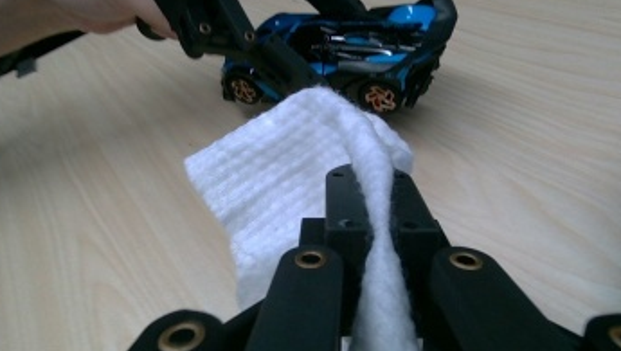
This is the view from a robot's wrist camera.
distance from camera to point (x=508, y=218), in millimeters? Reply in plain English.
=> In camera coordinates, point (x=508, y=218) has a depth of 178mm.
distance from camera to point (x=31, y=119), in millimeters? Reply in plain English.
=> In camera coordinates, point (x=31, y=119) has a depth of 370mm.
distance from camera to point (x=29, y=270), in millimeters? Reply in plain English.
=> In camera coordinates, point (x=29, y=270) has a depth of 235mm.
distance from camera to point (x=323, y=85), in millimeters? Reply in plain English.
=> In camera coordinates, point (x=323, y=85) has a depth of 204mm.
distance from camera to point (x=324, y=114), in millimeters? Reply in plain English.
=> In camera coordinates, point (x=324, y=114) has a depth of 123mm.
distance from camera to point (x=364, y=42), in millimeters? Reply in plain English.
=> In camera coordinates, point (x=364, y=42) has a depth of 217mm.
